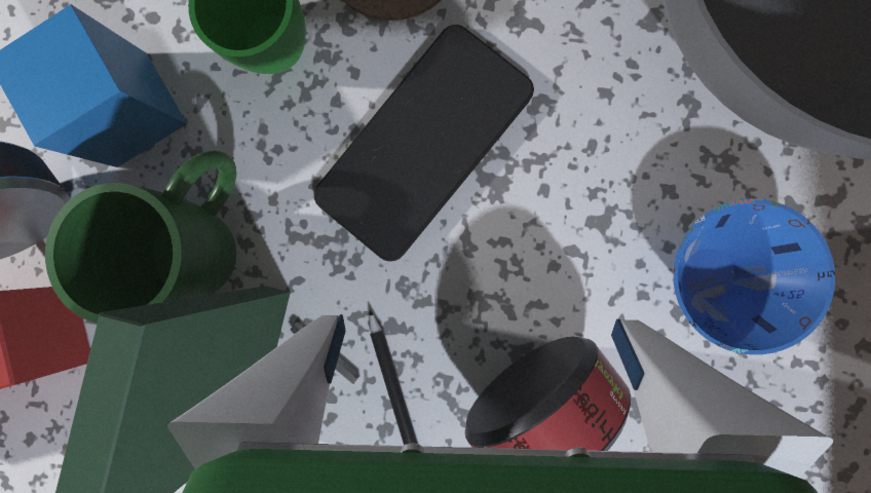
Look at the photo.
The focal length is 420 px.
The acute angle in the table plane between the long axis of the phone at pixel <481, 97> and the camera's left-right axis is 51 deg.
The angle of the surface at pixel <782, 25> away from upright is 90 deg.
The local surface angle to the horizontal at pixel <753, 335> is 60 deg.
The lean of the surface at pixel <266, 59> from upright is 3 deg.
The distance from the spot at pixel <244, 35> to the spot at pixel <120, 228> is 0.146 meters.
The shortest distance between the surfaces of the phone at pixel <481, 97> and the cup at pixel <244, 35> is 0.059 meters.
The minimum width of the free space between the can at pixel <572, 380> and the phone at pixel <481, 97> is 0.096 meters.
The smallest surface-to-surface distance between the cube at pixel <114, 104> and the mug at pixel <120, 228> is 0.041 meters.
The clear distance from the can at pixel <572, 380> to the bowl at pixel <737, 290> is 0.047 meters.
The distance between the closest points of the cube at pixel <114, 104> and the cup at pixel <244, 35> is 0.048 meters.
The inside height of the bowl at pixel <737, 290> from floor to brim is 0.039 meters.
